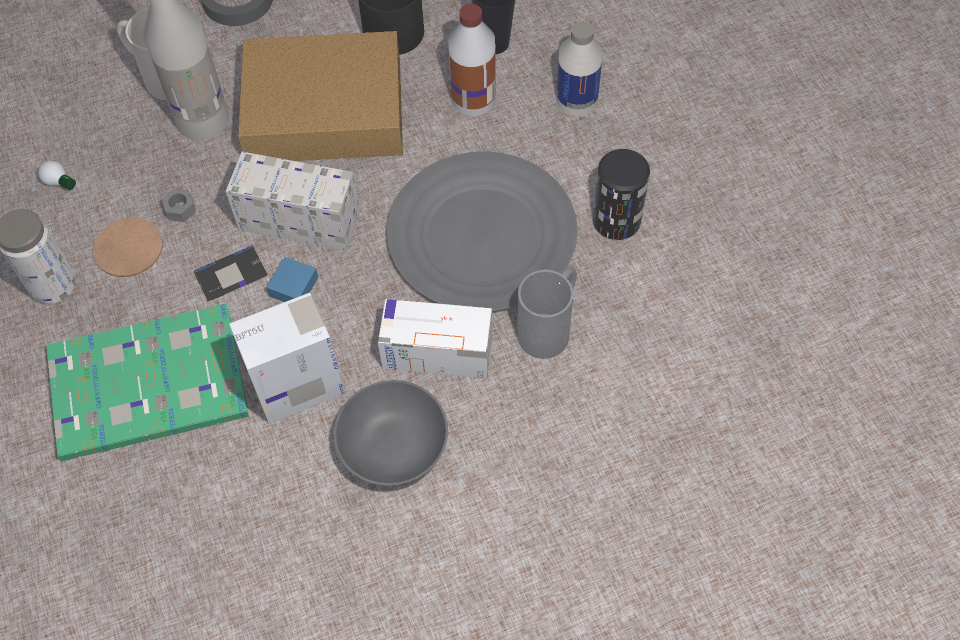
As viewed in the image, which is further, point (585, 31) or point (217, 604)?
point (585, 31)

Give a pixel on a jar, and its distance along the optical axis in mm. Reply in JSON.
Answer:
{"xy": [35, 256], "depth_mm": 1538}

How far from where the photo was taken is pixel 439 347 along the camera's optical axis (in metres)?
1.513

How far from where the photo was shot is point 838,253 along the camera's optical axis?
1.653 meters

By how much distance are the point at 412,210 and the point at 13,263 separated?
20.26 inches

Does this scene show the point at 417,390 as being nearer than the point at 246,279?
Yes

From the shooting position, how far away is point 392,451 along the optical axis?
152.2 centimetres

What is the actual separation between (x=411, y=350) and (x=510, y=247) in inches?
8.98

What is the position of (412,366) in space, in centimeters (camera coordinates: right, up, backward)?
(-8.5, -5.9, -156.5)

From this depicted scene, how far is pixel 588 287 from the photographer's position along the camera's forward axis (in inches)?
64.35

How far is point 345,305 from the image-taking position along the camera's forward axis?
5.339 feet

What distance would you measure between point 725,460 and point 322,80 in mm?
756

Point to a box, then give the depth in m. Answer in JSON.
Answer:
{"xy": [294, 200], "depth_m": 1.595}

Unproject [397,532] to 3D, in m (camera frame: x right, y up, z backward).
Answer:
(-0.098, -0.253, -1.476)

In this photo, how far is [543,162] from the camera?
1733 mm

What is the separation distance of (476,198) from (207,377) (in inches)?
17.20

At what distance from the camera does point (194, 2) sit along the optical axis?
6.198 ft

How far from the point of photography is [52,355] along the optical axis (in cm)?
158.1

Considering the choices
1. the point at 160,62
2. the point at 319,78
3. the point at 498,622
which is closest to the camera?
the point at 498,622
